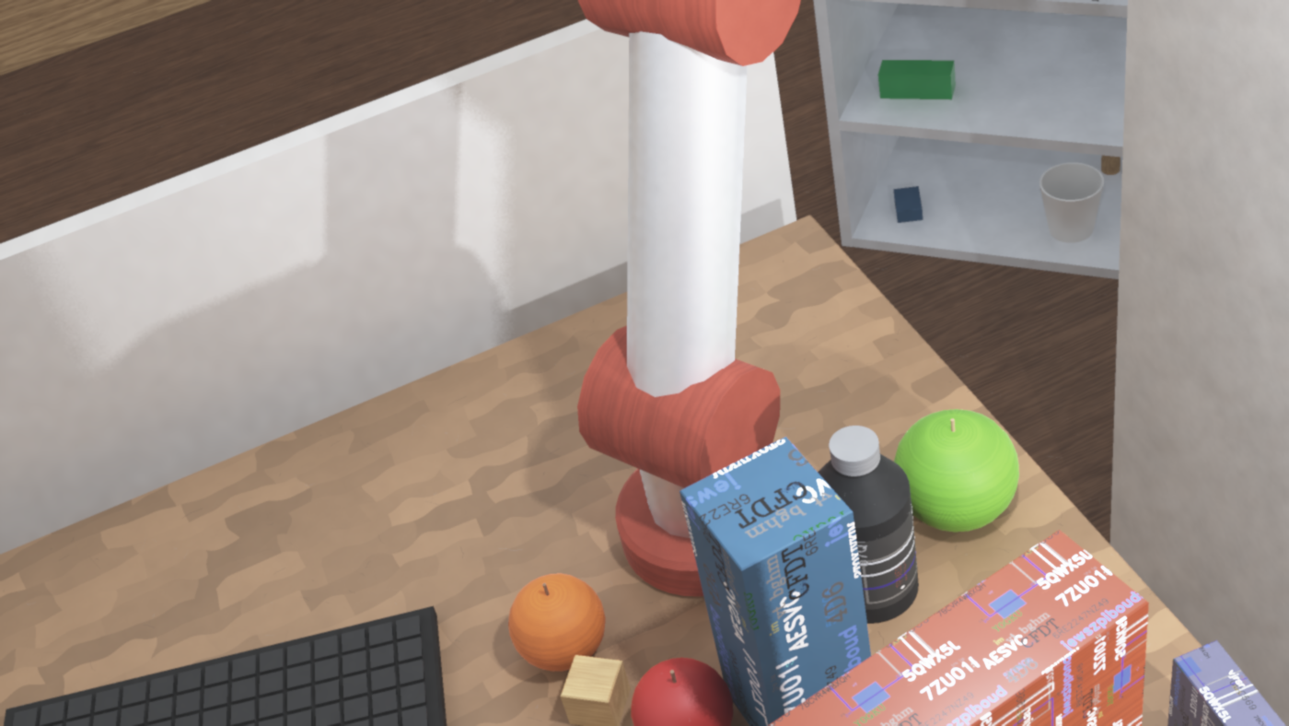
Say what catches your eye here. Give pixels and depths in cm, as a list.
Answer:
- block [596,691]: 103.0 cm
- box [777,579]: 89.0 cm

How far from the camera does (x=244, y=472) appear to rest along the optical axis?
127.6 centimetres

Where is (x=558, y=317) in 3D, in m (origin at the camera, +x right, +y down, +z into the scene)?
(-0.074, -0.039, 1.419)

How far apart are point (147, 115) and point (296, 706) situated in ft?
7.063

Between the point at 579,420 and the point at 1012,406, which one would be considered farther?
the point at 1012,406

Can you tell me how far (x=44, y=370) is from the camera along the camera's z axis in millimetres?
1246

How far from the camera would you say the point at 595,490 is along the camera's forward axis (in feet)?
3.932

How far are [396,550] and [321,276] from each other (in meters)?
0.241

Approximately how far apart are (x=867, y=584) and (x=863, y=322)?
293mm

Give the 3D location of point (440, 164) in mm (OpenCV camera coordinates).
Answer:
(-158, -154, 1279)

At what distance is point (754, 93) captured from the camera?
1362 millimetres

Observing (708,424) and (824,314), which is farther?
(824,314)

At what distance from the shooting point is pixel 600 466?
121.5cm

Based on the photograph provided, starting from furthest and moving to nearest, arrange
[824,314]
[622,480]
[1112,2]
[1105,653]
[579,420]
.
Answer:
[1112,2]
[824,314]
[622,480]
[579,420]
[1105,653]

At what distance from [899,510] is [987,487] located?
86 mm

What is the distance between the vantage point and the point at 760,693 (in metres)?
0.961

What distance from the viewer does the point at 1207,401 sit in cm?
155.0

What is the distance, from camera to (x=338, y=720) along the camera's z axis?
1.066 metres
